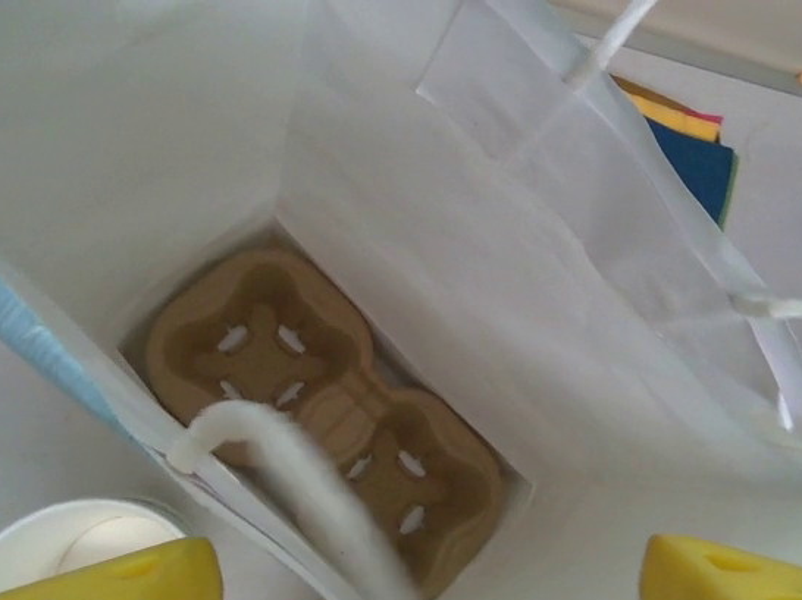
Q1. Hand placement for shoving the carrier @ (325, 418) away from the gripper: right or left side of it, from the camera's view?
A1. right

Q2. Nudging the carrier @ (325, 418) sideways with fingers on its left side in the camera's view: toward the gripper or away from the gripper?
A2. toward the gripper

